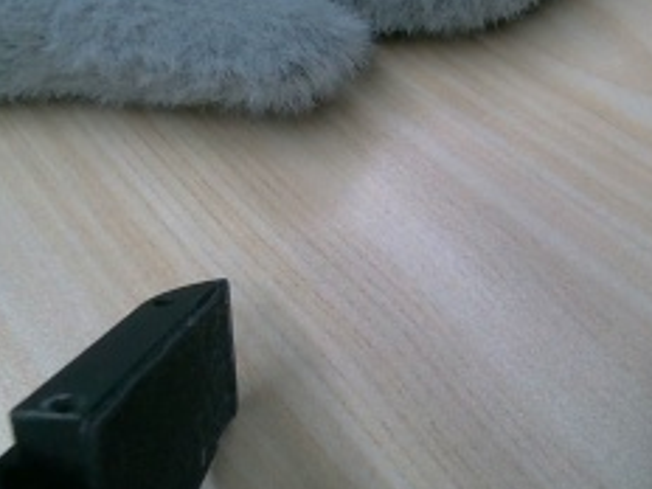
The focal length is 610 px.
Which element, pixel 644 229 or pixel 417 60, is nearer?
pixel 644 229

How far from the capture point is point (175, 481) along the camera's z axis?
72 millimetres

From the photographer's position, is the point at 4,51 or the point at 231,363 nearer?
the point at 231,363

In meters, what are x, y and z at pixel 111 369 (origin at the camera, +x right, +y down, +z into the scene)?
(-0.021, 0.013, 0.066)

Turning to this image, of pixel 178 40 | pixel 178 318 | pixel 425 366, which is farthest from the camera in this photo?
pixel 178 40

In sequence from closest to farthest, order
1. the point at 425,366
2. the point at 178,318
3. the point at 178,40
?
1. the point at 178,318
2. the point at 425,366
3. the point at 178,40

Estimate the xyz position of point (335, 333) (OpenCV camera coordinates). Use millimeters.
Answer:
(2, 16, 109)

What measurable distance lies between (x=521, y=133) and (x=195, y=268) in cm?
7.1

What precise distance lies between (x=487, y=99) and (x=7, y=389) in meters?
0.11

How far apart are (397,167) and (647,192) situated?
0.167 ft

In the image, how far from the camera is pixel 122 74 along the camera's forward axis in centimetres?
12.9

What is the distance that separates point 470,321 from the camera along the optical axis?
106 millimetres

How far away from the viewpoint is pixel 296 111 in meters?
0.13

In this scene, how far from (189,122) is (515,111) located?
7.0cm

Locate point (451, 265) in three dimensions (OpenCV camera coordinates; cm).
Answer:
(2.4, 0.4, 11.2)

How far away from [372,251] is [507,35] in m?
0.07

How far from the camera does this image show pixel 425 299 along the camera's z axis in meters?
0.11

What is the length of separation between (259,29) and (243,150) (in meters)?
0.02

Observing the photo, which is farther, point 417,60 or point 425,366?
point 417,60

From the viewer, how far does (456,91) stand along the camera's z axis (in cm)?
13.4

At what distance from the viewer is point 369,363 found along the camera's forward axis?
10.5cm

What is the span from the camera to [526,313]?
0.345 feet

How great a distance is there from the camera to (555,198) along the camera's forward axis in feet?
0.38
